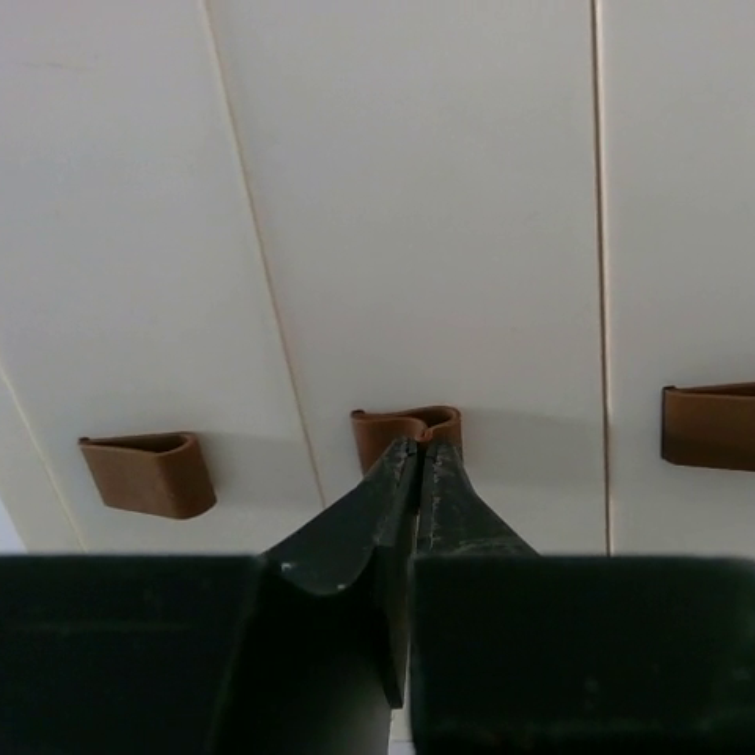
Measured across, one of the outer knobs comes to 2 centimetres.
